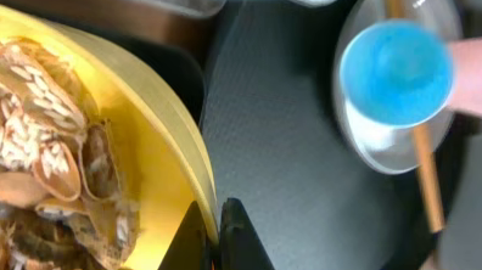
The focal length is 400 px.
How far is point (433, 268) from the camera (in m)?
0.46
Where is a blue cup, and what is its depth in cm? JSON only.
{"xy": [396, 61], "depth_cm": 27.7}
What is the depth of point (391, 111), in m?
0.28
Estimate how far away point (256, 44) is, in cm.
29.0
